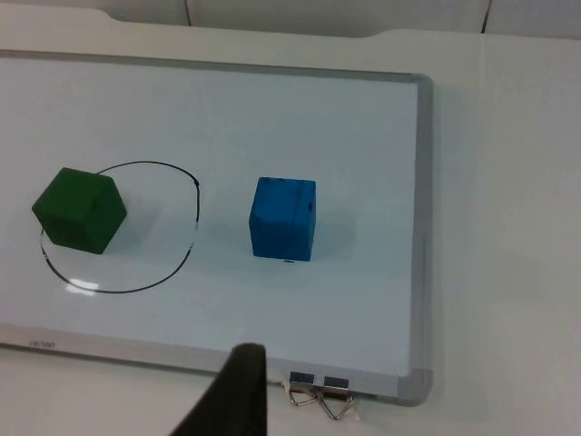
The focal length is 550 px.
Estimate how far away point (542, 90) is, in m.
0.619
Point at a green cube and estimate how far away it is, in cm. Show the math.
Location: (79, 211)
Endpoints: (58, 244), (102, 174)
Apparent size = √((102 − 58)² + (244 − 174)²) = 83 px
True size ≈ 7.3 cm
Distance from the camera = focal length × true size ÷ apparent size = 550 × 7.3 ÷ 83 = 48.4 cm
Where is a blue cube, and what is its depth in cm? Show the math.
Location: (283, 213)
Endpoints: (279, 258), (285, 179)
Apparent size = √((285 − 279)² + (258 − 179)²) = 79 px
True size ≈ 6.7 cm
Distance from the camera = focal length × true size ÷ apparent size = 550 × 6.7 ÷ 79 = 46.6 cm
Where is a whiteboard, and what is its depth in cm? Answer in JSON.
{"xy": [232, 126], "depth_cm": 59.3}
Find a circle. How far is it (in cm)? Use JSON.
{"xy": [150, 247], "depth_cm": 48.9}
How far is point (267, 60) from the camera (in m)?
0.682
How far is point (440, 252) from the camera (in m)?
0.478
